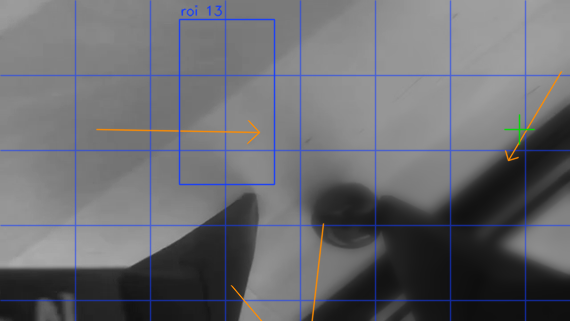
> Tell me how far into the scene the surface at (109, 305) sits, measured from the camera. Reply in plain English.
The depth is 0.035 m.
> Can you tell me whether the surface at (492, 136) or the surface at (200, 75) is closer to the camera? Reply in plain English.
I'd say the surface at (200, 75).
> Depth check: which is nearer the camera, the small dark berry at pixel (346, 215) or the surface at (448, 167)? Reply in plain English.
Pretty sure it's the small dark berry at pixel (346, 215).
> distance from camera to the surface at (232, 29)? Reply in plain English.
Its depth is about 0.078 m.
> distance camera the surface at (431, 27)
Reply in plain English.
Looks like 0.094 m.
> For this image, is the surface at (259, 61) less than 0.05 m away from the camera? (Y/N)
N.
